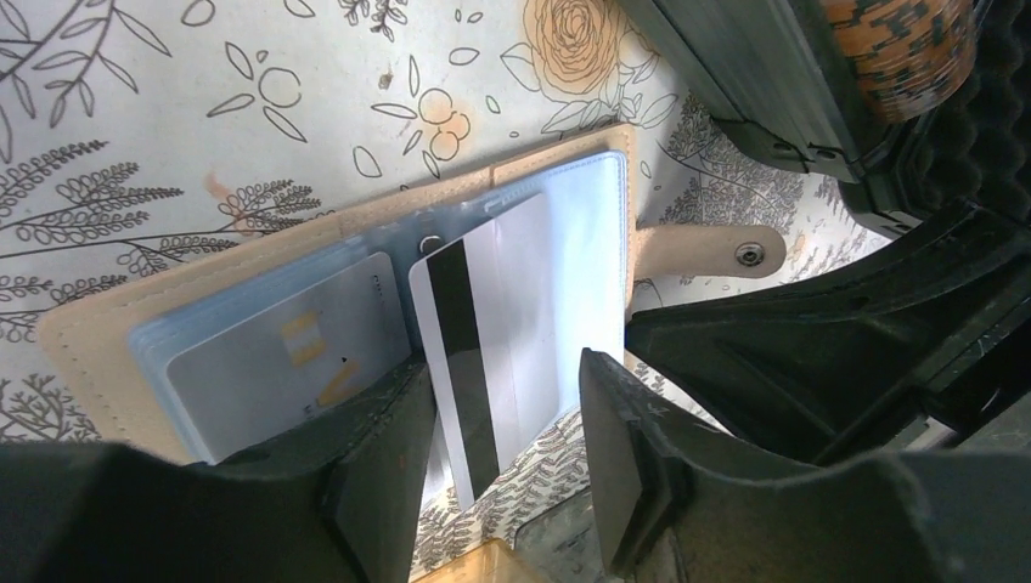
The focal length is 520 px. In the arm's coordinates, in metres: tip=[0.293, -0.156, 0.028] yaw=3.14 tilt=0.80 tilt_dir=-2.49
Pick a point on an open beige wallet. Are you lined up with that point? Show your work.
Open beige wallet: pixel (97, 328)
Spot straight below the gripper: (494, 352)
Gap right in the picture ≈ -0.086 m
Gap up in the picture ≈ 0.032 m
Picture right, in the arm's axes = (cos(yaw), sin(yaw)) = (cos(3.14), sin(3.14)) = (-1.000, 0.002)
Picture up, in the arm's axes = (-sin(yaw), cos(yaw)) = (-0.002, -1.000)
Move = gap right · picture right + gap up · picture up = -0.086 · (-1.000, 0.002) + 0.032 · (-0.002, -1.000) = (0.086, -0.032) m
Goal = tip + move = (0.293, -0.156) + (0.086, -0.032) = (0.379, -0.188) m
Distance to move = √(0.086² + (-0.032)²) = 0.092 m
Lined up (within 0.02 m)? 0.092 ≥ 0.02, so no
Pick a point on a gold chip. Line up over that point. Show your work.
Gold chip: pixel (302, 339)
Spot straight below the gripper: (494, 352)
Gap right in the picture ≈ -0.052 m
Gap up in the picture ≈ 0.022 m
Picture right, in the arm's axes = (cos(yaw), sin(yaw)) = (cos(3.14), sin(3.14)) = (-1.000, 0.002)
Picture up, in the arm's axes = (-sin(yaw), cos(yaw)) = (-0.002, -1.000)
Move = gap right · picture right + gap up · picture up = -0.052 · (-1.000, 0.002) + 0.022 · (-0.002, -1.000) = (0.052, -0.022) m
Goal = tip + move = (0.293, -0.156) + (0.052, -0.022) = (0.345, -0.178) m
Distance to move = √(0.052² + (-0.022)²) = 0.056 m
Lined up before moving (within 0.02 m)? 0.056 ≥ 0.02, so no
